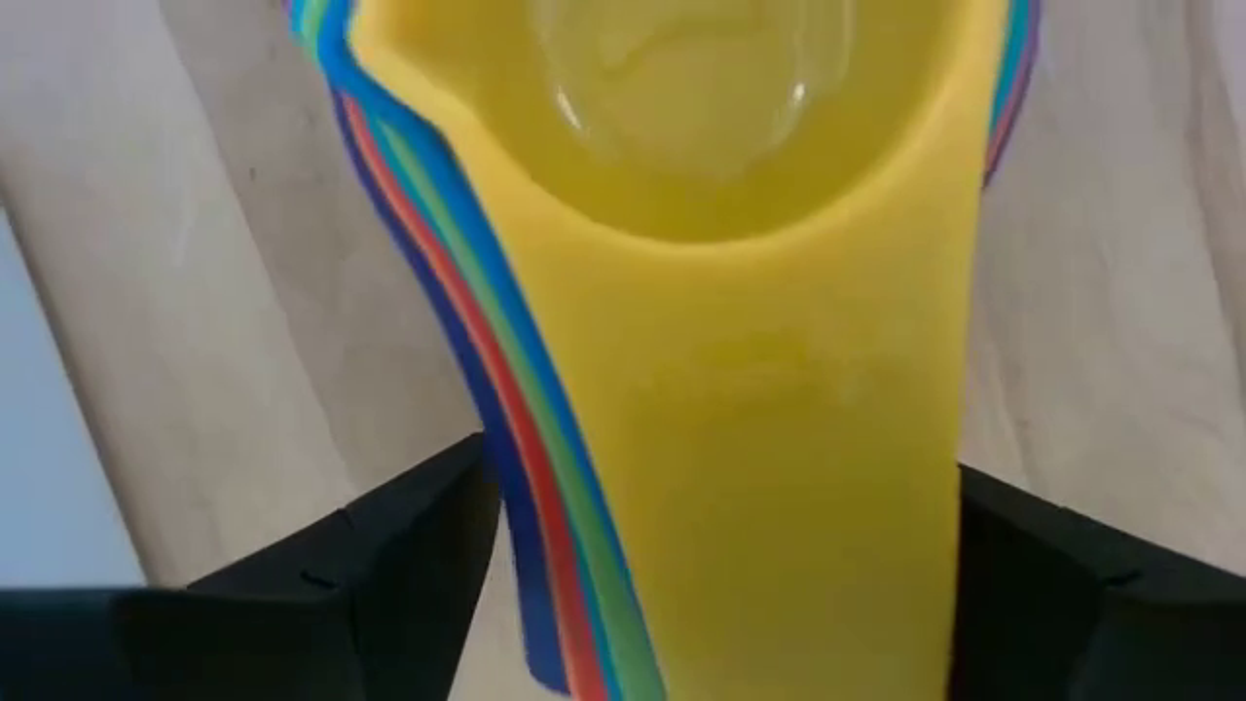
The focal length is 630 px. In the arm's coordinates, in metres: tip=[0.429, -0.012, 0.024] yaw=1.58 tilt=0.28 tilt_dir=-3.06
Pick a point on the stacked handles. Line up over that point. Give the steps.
Stacked handles: pixel (740, 485)
Where the gripper would land: (686, 465)
Error right in the image ≈ 0.004 m
Error up in the image ≈ 0.007 m, after correcting for the viewing angle (in raw pixels, the point is below the landing spot)
Image right, in the arm's axes = (cos(yaw), sin(yaw)) = (cos(1.58), sin(1.58)) = (-0.009, 1.000)
Image up, in the arm's axes = (-sin(yaw), cos(yaw)) = (-1.000, -0.009)
Move = error right × image right + error up × image up = 0.004 × (-0.009, 1.000) + 0.007 × (-1.000, -0.009) = (-0.007, 0.004) m
Target = tip + move = (0.429, -0.012) + (-0.007, 0.004) = (0.422, -0.008) m
Length of the move = √((-0.007)² + 0.004²) = 0.008 m
Lined up to begin with (within 0.02 m)? 0.008 < 0.02, so yes
